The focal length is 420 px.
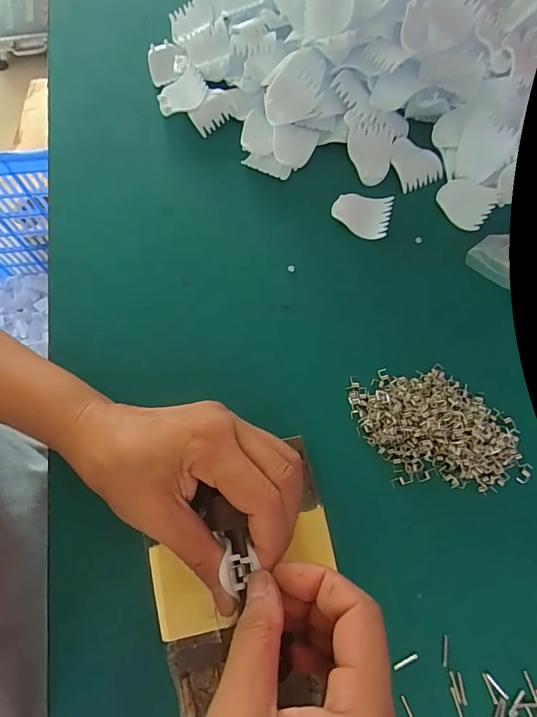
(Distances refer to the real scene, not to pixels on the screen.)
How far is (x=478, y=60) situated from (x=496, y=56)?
13 mm

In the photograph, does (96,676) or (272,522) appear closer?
(272,522)

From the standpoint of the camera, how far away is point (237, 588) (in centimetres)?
21.1

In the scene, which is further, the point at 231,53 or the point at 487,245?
the point at 231,53

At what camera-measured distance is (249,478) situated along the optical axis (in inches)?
8.10

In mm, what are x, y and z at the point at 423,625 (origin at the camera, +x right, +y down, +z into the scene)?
(94, 161, 254)

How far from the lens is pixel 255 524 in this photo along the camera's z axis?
0.670ft

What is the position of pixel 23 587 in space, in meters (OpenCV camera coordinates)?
(-0.159, 0.148, 0.272)

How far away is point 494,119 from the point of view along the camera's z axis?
339 mm

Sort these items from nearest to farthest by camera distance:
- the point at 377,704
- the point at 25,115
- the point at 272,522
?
1. the point at 377,704
2. the point at 272,522
3. the point at 25,115

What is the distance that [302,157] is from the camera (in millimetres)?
365

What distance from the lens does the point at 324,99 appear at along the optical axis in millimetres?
361

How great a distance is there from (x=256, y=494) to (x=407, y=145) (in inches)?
13.09

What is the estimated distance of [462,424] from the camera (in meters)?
0.282

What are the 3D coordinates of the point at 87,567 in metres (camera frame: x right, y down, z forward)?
(-0.114, 0.132, 0.264)

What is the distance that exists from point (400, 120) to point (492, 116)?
7.3cm

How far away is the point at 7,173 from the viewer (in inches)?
30.94

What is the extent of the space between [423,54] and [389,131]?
0.195ft

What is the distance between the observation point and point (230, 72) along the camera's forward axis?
38.0 centimetres

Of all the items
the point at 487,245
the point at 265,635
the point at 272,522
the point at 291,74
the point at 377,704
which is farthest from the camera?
the point at 291,74

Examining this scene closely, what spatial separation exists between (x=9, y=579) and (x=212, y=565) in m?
0.151

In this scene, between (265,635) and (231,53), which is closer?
(265,635)

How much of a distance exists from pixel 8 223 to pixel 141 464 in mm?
942
